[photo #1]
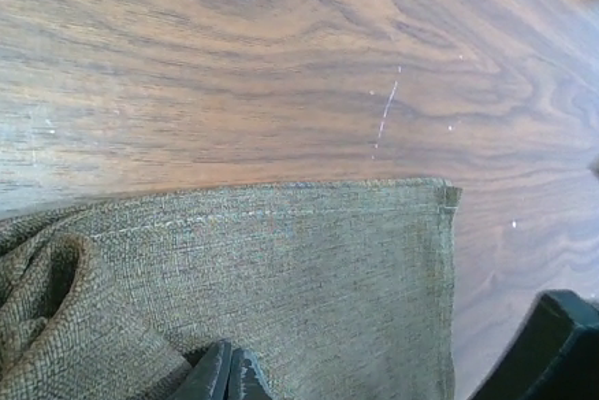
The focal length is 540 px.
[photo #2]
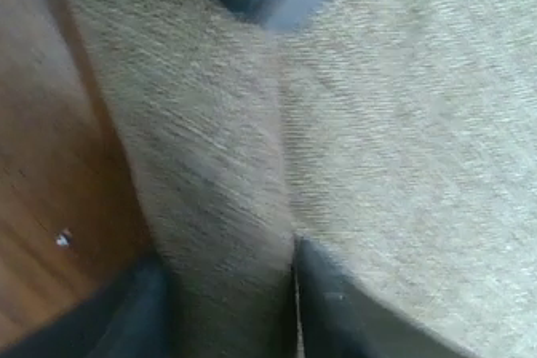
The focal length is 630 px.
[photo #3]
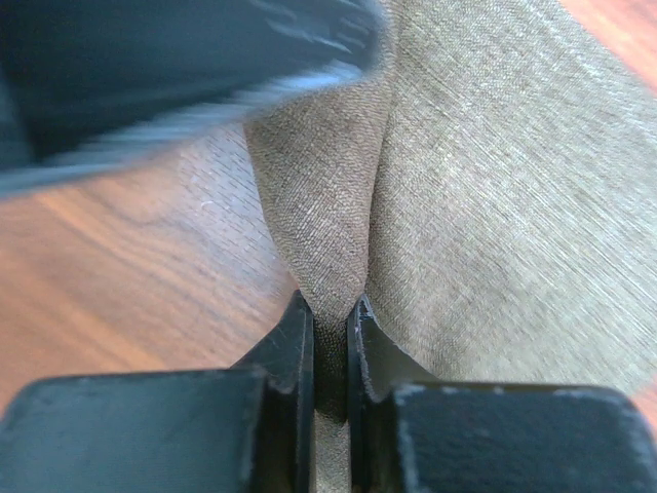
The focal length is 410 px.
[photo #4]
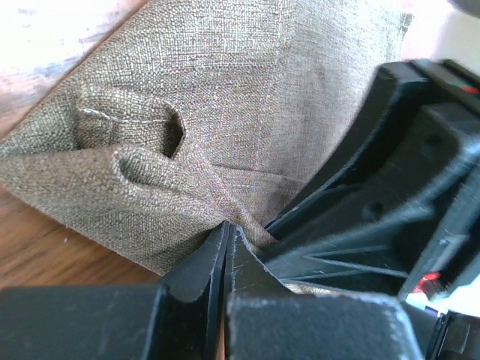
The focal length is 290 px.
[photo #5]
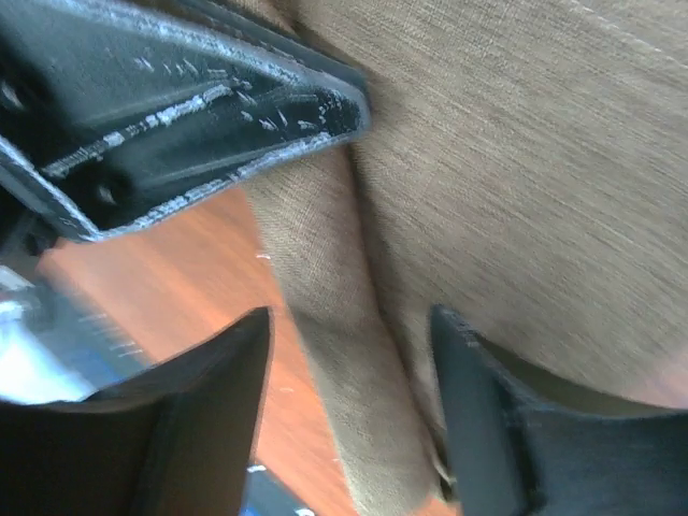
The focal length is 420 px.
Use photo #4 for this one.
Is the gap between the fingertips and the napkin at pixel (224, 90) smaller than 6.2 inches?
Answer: yep
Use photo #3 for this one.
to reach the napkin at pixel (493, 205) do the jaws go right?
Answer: yep
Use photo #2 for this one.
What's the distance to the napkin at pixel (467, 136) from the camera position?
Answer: Looks like 6.8 inches.
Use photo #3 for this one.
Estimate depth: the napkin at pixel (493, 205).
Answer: 6.0 inches from the camera.
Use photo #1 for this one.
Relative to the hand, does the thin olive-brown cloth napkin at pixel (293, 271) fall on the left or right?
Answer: Looks like right.
